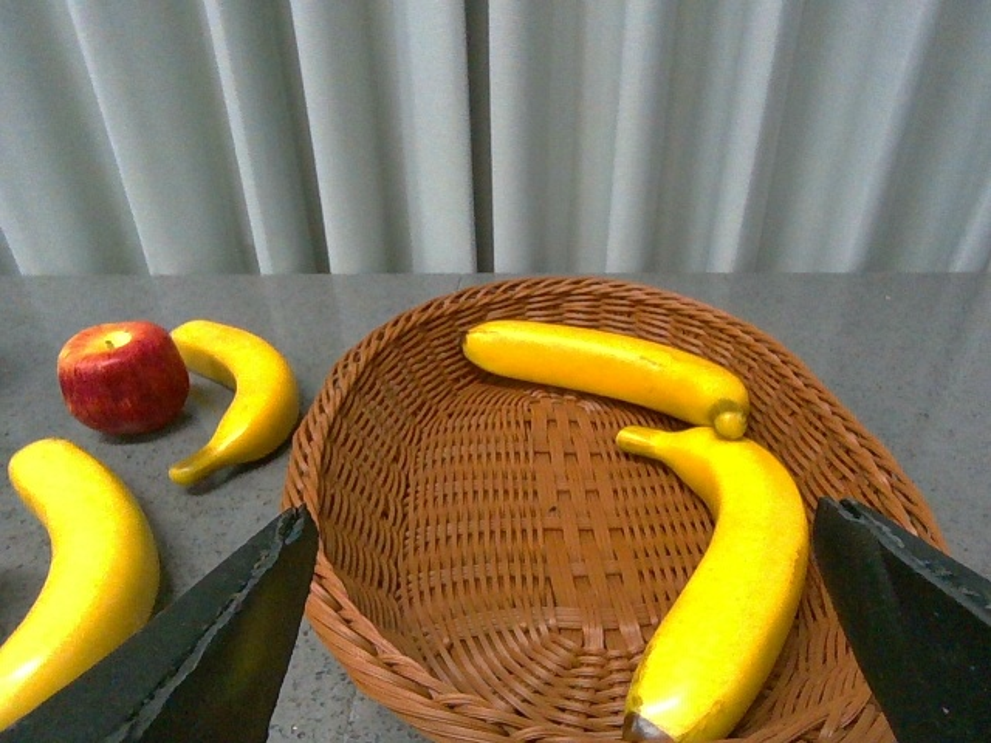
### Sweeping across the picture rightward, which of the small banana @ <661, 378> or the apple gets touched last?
The small banana

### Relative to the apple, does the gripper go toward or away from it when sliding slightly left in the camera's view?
Toward

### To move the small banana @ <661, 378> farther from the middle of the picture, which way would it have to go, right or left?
Right

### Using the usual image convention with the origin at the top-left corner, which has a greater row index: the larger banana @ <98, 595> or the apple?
The larger banana

